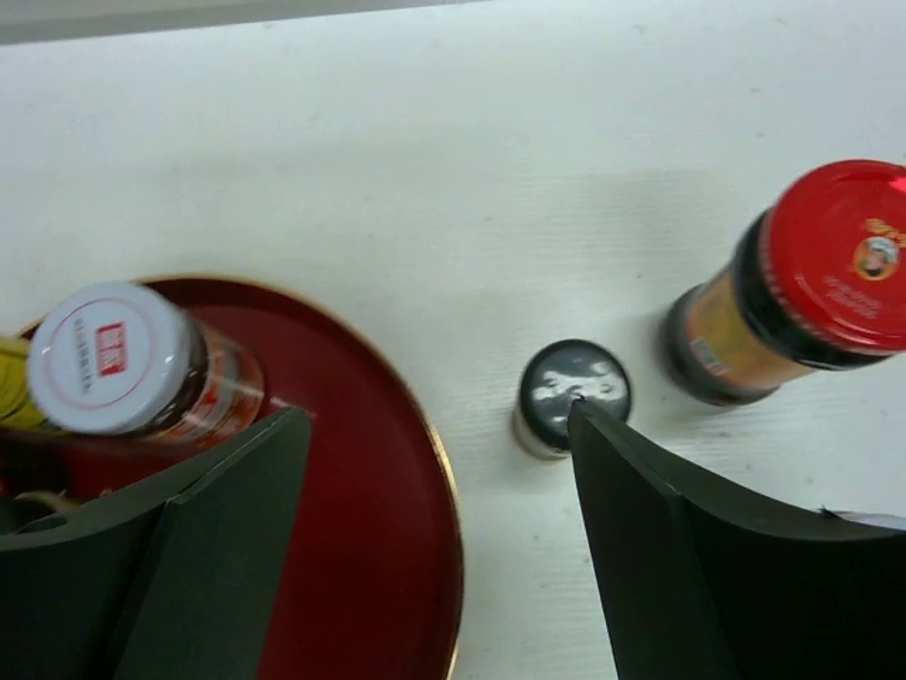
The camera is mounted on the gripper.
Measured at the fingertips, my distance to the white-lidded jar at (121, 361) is 145 mm.
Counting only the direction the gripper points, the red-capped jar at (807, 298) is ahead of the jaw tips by 42 mm.
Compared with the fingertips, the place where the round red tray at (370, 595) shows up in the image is lower.
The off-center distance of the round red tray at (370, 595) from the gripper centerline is 38 mm to the left.
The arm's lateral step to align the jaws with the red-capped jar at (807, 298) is 117 mm to the right.
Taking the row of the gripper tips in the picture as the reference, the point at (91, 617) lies below it.
